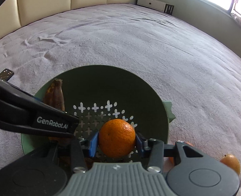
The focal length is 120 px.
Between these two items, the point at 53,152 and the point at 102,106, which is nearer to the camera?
the point at 53,152

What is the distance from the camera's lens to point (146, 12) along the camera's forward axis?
41.45 inches

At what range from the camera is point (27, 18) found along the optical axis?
0.60 meters

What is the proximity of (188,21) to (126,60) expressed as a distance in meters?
1.93

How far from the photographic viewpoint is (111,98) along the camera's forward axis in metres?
0.24

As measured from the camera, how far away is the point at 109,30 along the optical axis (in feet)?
1.76

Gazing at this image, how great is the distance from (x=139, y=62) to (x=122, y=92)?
186 mm

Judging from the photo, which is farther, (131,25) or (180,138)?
(131,25)

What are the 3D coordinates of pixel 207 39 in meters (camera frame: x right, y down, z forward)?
(0.734, -0.501, 0.803)

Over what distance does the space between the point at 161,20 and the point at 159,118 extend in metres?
1.01

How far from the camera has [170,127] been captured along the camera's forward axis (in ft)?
0.77

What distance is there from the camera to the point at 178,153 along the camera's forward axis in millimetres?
73

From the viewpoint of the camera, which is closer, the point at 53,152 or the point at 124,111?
the point at 53,152

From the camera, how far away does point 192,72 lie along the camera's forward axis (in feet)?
1.27

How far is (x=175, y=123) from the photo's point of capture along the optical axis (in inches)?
9.53

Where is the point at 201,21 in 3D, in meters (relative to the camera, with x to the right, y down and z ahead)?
(1.258, -1.194, 1.389)

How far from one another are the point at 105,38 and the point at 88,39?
0.07m
